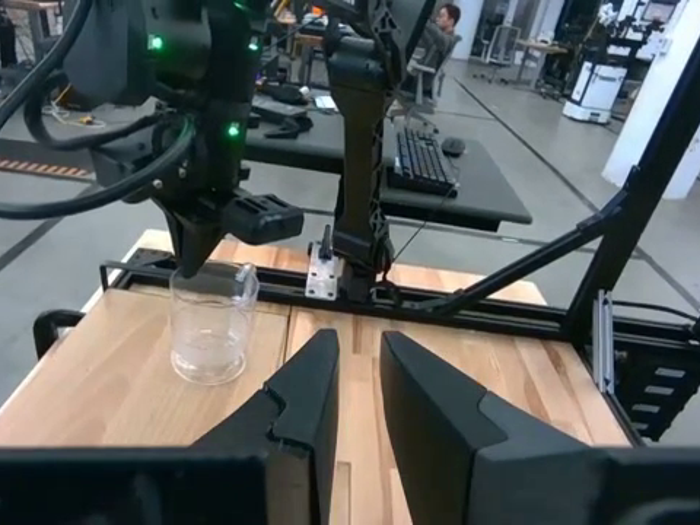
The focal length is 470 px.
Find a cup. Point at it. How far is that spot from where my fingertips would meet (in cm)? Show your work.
Where the fingertips would meet: pixel (361, 349), depth ≈ 11.0 cm
Cup: pixel (215, 296), depth ≈ 42.5 cm
Ahead = object depth − fingertip depth = 42.5 − 11.0 = 31.5 cm
Right of the fingertips ≈ -10.2 cm
Down from the fingertips ≈ 0.7 cm
Distance = √(ahead² + right² + down²) = √(31.5² + (-10.2)² + 0.7²) = 33.1 cm
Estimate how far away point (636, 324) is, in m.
0.740
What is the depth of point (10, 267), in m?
2.035
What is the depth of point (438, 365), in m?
0.086
